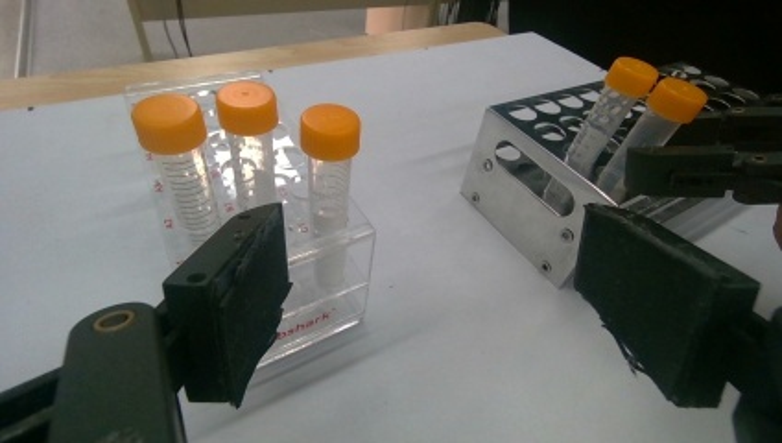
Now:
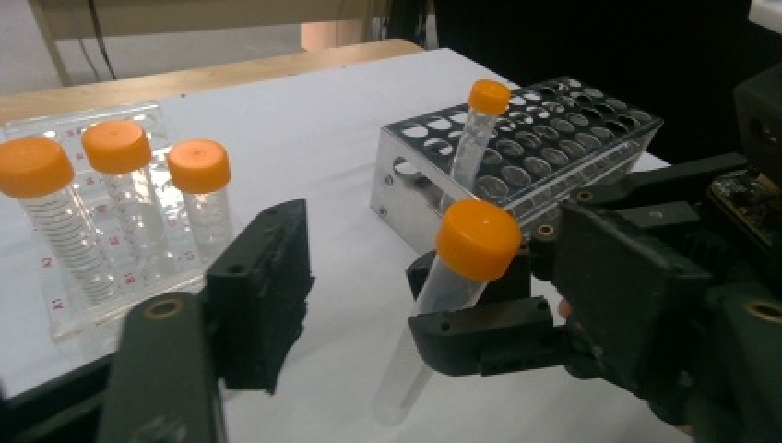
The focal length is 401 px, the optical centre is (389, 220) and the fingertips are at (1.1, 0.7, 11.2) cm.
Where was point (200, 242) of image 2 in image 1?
[314, 215]
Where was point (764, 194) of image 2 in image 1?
out of view
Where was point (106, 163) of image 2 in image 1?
[237, 123]
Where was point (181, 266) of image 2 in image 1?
[294, 238]
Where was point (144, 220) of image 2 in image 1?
[256, 188]
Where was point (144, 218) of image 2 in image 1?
[257, 186]
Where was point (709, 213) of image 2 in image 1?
out of view
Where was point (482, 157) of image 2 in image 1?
[605, 145]
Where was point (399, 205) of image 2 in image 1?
[496, 192]
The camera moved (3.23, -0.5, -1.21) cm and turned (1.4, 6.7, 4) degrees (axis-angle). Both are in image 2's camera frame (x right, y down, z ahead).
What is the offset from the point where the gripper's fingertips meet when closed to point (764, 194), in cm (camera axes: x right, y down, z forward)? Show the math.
In image 1: out of view, so can't triangulate
Depth by eye ≈ 12.0 cm
Right of the camera ≈ 11.4 cm
Down from the camera ≈ -0.8 cm
From the fingertips = (right, down, depth) - fingertips = (11.4, -0.8, 12.0) - (1.1, 0.7, 11.2) = (10.3, -1.5, 0.8) cm
Between the fingers? no
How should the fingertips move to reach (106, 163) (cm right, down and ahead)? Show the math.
In image 1: (237, 123)
Lens distortion: small
Corrected for the turn = (237, 123) rotated by (-1.4, -6.7, -4) degrees = (175, 141)
Parallax in x = 175 - 106 = 69 px
Pixels from centre = 175 - 389 = -214 px
Depth = (focal length × move right - pixels from centre × move ahead) / parallax = (401 × 3.23 - (-214) × (-1.21)) / 69 = (1295.23 - 258.94) / 69 = 1036.29 / 69 = 15.0 cm
Right of the camera ≈ -10.7 cm
Down from the camera ≈ -2.2 cm
From the fingertips = (right, down, depth) - fingertips = (-10.7, -2.2, 15.0) - (1.1, 0.7, 11.2) = (-11.8, -2.9, 3.8) cm
Between the fingers? no
